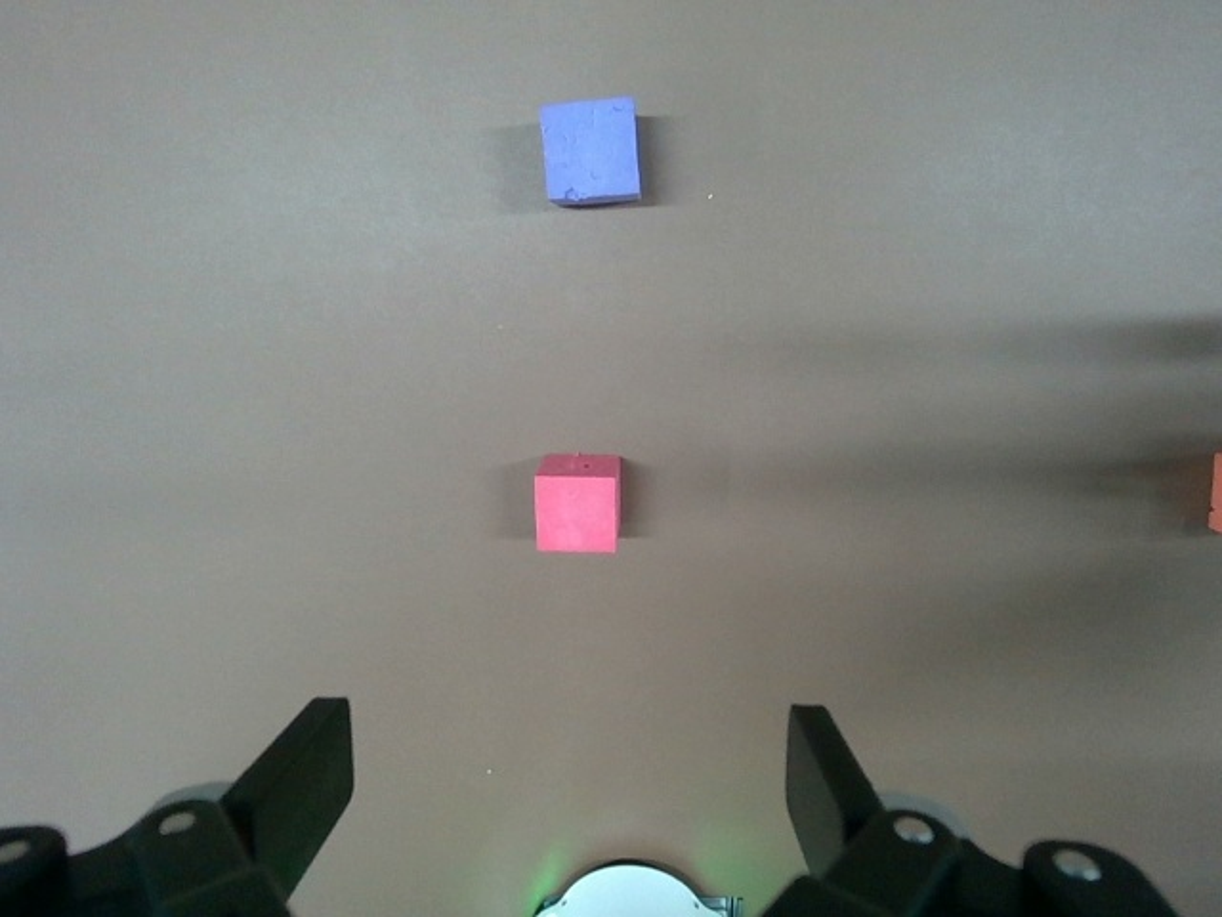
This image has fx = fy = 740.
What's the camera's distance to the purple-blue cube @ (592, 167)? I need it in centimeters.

47.9

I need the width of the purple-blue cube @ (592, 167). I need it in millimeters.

59

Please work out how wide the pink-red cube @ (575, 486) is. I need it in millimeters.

62

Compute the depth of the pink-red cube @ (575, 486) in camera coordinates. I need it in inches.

21.2

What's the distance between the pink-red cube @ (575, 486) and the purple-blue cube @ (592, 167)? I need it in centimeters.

21.7

